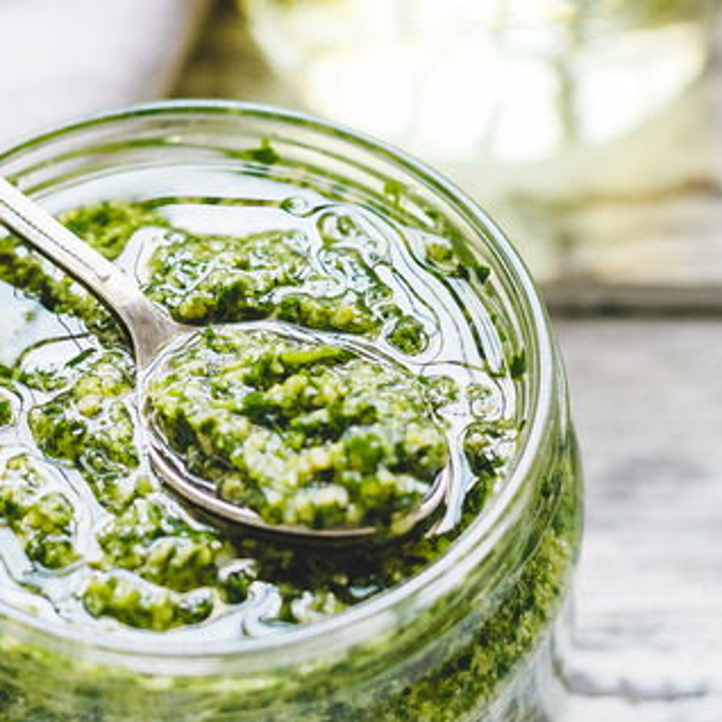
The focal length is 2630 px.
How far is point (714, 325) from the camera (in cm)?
36.6
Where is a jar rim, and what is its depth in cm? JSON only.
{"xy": [282, 639], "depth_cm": 26.7}
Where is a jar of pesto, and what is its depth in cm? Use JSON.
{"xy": [164, 620], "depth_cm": 27.7}
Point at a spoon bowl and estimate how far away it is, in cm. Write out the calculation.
Location: (212, 491)
Endpoints: (137, 375), (412, 534)
Span in pixels = sqrt((412 - 137)**2 + (534 - 375)**2) = 318 px
Physical span ~ 3.4 cm
Depth = focal length * physical span / span in pixels = 2630 * 3.4 / 318 = 28.1 cm
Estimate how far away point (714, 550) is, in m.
0.341
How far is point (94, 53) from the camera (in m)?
0.385
